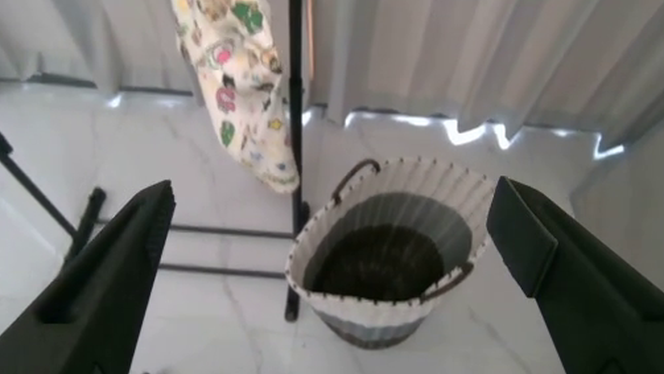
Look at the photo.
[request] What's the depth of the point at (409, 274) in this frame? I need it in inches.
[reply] 51.6 in
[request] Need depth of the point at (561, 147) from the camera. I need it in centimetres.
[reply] 168.3 cm
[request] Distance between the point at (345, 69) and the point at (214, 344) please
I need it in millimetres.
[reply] 962 mm
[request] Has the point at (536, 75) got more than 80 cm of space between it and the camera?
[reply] yep
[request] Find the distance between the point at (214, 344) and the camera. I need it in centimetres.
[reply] 118.8 cm
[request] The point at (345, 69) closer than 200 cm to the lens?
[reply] yep
